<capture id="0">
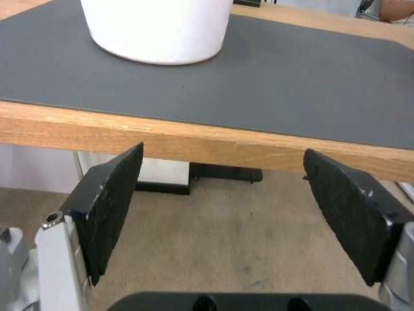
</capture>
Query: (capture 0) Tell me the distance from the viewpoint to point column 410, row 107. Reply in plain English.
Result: Somewhere near 263 mm.
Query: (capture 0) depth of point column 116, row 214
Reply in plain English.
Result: It's roughly 95 mm from the lens.
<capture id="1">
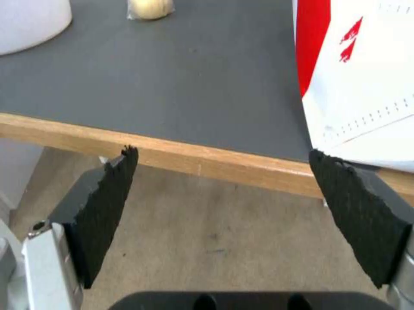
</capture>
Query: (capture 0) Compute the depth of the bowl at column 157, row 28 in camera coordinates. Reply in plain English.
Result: Around 217 mm.
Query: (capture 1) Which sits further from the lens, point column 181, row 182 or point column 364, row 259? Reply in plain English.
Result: Farther: point column 181, row 182
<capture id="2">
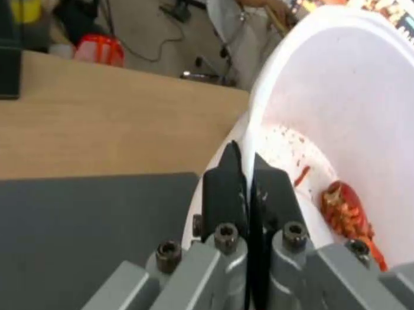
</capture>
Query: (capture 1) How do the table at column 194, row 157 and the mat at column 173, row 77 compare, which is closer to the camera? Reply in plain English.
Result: The table is closer to the camera.
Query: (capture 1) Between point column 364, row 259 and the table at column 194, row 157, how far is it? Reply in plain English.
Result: Close to 152 mm.
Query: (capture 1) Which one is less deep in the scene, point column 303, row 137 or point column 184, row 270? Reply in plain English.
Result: Point column 303, row 137 is closer.
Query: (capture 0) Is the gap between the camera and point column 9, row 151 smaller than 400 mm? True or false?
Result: false
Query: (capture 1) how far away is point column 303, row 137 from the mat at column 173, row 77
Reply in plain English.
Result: That's roughly 179 mm.
